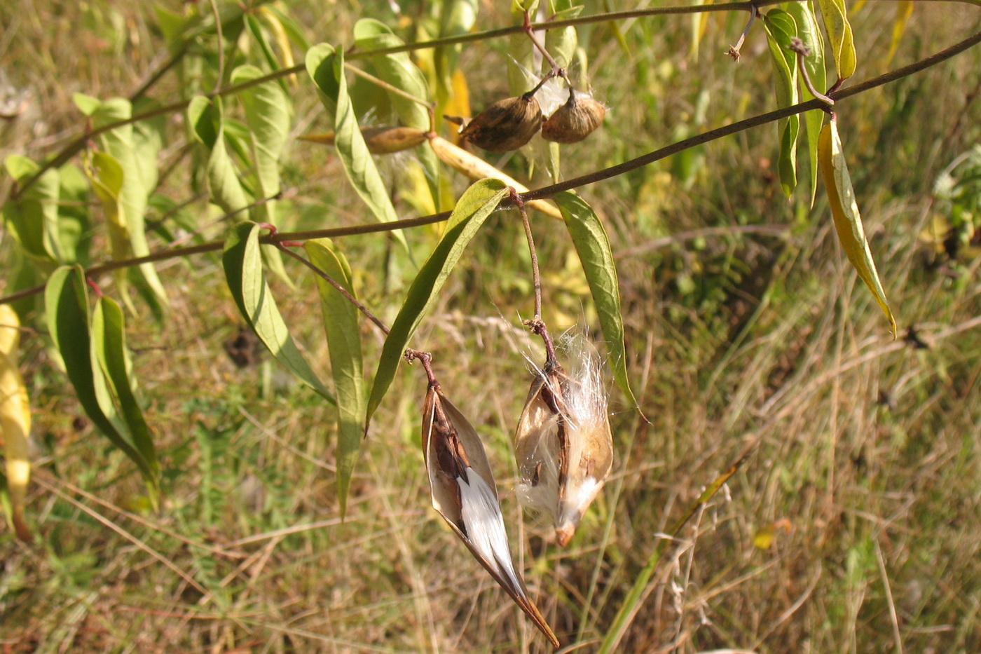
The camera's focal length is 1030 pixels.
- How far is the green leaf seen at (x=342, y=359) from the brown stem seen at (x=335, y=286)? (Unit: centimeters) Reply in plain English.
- Best guess: 2.0 cm.
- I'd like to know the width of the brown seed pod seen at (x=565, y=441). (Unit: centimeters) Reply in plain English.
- About 2.0 cm, judging by the image.
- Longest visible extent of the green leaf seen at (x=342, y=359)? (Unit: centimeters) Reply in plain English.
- close to 6.7 cm
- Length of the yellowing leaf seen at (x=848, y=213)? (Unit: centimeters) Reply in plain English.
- 4.7 cm, roughly.
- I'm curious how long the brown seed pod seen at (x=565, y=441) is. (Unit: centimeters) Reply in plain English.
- Looks like 4.2 cm.
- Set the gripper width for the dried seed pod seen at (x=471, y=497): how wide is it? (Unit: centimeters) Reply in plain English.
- I'd put it at 1.3 cm.
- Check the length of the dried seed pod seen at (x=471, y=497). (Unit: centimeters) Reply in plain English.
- I'd say 5.8 cm.
